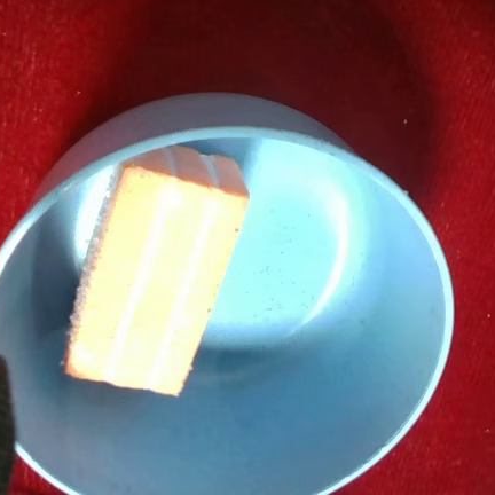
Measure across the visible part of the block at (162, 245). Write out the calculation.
True size ≈ 6.9 cm
Edge pixels: (116, 385), (194, 150)
Apparent size = √((194 − 116)² + (385 − 150)²) = 248 px
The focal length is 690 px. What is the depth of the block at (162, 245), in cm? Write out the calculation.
Distance = focal length × true size ÷ apparent size = 690 × 6.9 ÷ 248 = 19.2 cm
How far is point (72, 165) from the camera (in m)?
0.156
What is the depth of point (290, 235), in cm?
21.8
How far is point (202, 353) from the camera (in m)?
0.228
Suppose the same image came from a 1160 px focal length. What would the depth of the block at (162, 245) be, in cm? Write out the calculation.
Distance = focal length × true size ÷ apparent size = 1160 × 6.9 ÷ 248 = 32.3 cm
